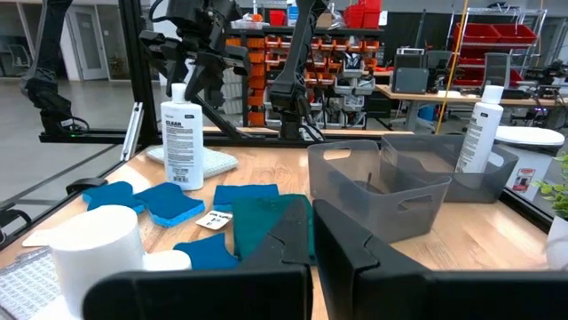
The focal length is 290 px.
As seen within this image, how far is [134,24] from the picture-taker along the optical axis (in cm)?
62.5

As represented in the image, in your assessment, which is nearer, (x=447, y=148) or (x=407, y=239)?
(x=407, y=239)

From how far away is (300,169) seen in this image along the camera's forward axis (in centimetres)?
59.8

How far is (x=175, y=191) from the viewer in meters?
0.46

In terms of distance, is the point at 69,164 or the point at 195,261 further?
the point at 69,164

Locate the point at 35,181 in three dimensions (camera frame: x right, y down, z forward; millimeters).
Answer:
(-2043, 163, 2309)

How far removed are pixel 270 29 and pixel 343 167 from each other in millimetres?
1990

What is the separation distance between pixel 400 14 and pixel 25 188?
489.8 cm

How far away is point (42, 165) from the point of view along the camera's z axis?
2584mm

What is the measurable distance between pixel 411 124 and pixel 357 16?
42.64 inches

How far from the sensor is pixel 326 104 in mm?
2286

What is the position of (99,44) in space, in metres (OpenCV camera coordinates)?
(-2.872, -1.814, 4.379)

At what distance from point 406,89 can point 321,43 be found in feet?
2.40

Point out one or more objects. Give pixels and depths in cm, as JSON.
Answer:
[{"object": "held bottle", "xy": [182, 120], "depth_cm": 44.4}]

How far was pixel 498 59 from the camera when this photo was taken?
3.44 meters

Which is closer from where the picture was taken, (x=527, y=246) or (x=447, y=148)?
(x=527, y=246)

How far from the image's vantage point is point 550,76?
249.8 cm

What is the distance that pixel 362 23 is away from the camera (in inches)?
79.93
